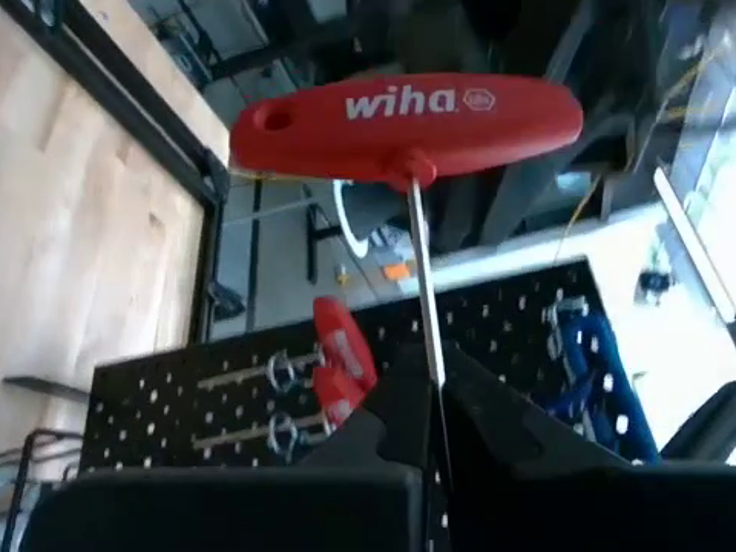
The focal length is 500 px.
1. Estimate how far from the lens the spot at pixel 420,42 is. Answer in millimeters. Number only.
158
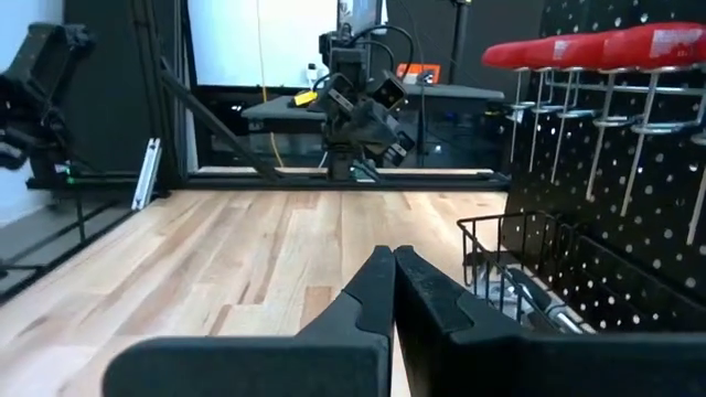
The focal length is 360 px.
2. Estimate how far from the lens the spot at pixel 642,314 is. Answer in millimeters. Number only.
279
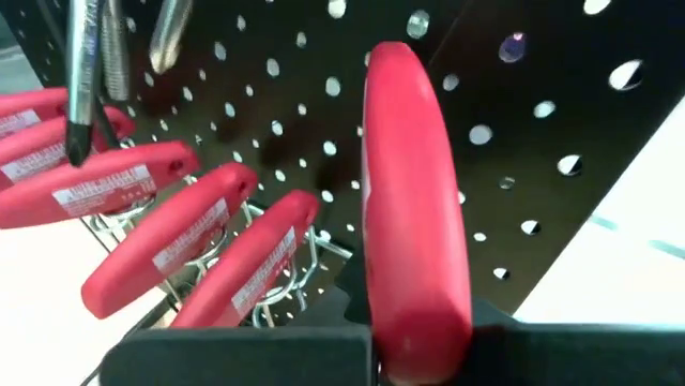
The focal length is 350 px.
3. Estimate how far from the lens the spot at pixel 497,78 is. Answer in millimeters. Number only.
89
